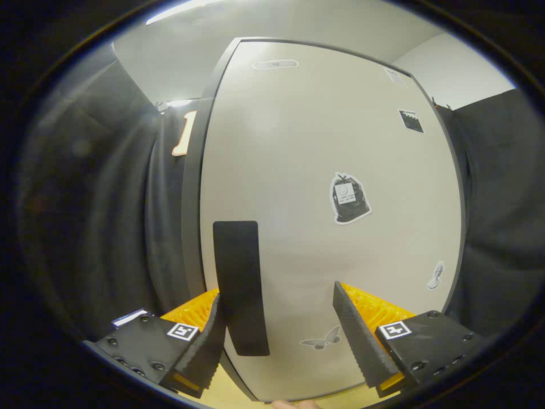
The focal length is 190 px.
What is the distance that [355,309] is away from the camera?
91mm

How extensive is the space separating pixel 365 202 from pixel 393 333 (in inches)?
5.71

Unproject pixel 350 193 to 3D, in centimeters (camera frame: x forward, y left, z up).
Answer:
(17.2, -7.7, 1.3)

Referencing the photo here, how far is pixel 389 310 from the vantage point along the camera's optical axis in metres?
0.082

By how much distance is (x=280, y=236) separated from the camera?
16.3cm

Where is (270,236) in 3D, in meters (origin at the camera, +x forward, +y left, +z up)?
(0.163, 0.002, -0.033)

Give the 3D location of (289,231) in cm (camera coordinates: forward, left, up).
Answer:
(16.4, -1.5, -2.8)

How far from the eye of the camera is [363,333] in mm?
65

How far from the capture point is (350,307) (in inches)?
3.79

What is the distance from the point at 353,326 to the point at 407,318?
0.035m

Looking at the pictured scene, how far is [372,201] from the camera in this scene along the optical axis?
17.2 cm

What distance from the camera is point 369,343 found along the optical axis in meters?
0.055

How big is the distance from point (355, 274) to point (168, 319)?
16.7 cm

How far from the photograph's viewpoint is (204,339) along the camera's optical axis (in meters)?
0.062

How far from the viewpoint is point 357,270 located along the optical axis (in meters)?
0.158

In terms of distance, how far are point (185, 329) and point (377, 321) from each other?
0.106 m
